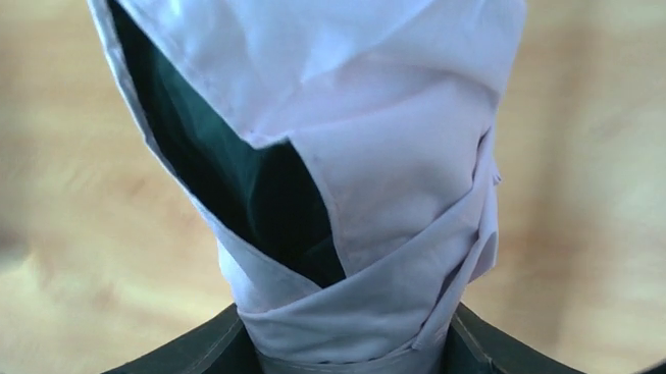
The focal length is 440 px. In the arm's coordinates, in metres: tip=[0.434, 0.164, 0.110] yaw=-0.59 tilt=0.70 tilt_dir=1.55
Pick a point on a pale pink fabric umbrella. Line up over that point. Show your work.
Pale pink fabric umbrella: pixel (378, 184)
Where the gripper would land: (413, 225)
Error right in the image: about 0.036 m (measured in the arm's xy plane; from this camera angle, the point appears left of the landing spot)
Error up in the image: about 0.048 m
Image right, in the arm's axes = (cos(yaw), sin(yaw)) = (cos(-0.59), sin(-0.59)) = (0.831, -0.556)
Image up, in the arm's axes = (-sin(yaw), cos(yaw)) = (0.556, 0.831)
Move = error right * image right + error up * image up = 0.036 * (0.831, -0.556) + 0.048 * (0.556, 0.831) = (0.057, 0.020) m
New position = tip + move = (0.434, 0.164) + (0.057, 0.020) = (0.491, 0.184) m
Distance to move = sqrt(0.057^2 + 0.020^2) = 0.060 m
Lined up before the move (within 0.02 m)? 0.060 >= 0.02, so no
